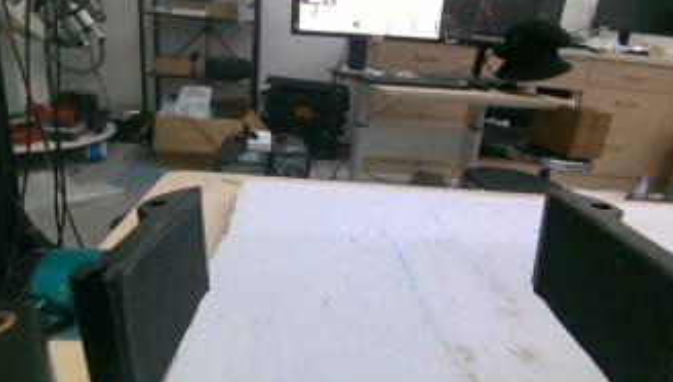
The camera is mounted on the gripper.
Query: How far away from the viewer does the point at (148, 60) sit?
Result: About 3.10 m
Query: For this image, is the point at (606, 187) less than 2 m away from the camera?
Result: No
Query: Pick the nearer of the point at (113, 196) and the point at (171, 83).
Result: The point at (113, 196)
